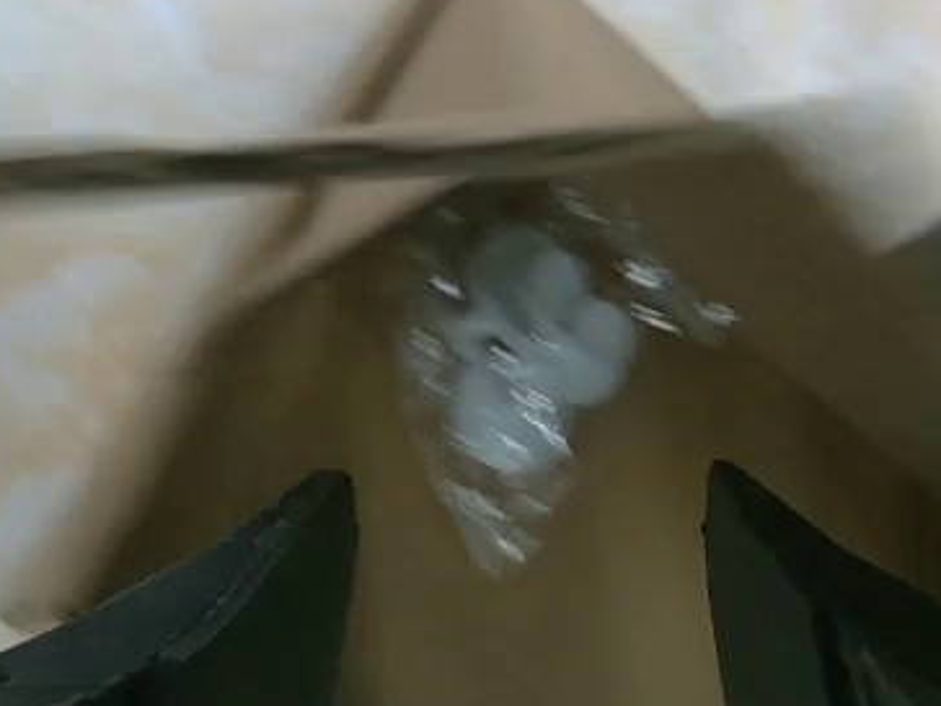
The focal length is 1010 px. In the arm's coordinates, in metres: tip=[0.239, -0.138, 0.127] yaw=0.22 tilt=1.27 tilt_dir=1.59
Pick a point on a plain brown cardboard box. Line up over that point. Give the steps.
Plain brown cardboard box: at (549, 696)
Where the gripper would land: (267, 577)
Offset right in the picture: about 0.081 m
Offset up in the picture: about -0.025 m
Picture right, in the arm's axes = (cos(yaw), sin(yaw)) = (cos(0.22), sin(0.22)) = (0.976, 0.218)
Picture up, in the arm's axes = (-sin(yaw), cos(yaw)) = (-0.218, 0.976)
Move = offset right * picture right + offset up * picture up = 0.081 * (0.976, 0.218) + (-0.025) * (-0.218, 0.976) = (0.085, -0.007) m
New position = tip + move = (0.239, -0.138) + (0.085, -0.007) = (0.324, -0.145) m
Distance to move = sqrt(0.085^2 + (-0.007)^2) = 0.085 m
Already lined up (within 0.02 m)? 0.085 >= 0.02, so no
